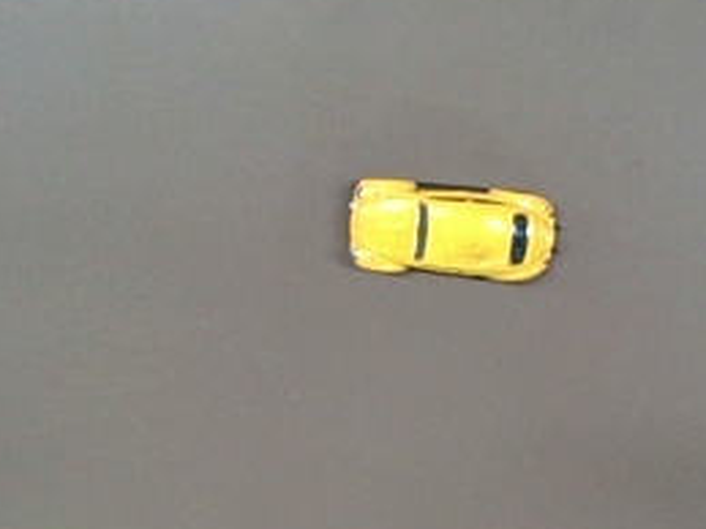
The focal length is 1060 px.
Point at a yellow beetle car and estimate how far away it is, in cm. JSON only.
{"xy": [492, 233], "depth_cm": 52.9}
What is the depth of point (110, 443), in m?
0.594
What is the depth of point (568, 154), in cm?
55.1
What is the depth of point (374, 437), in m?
0.590
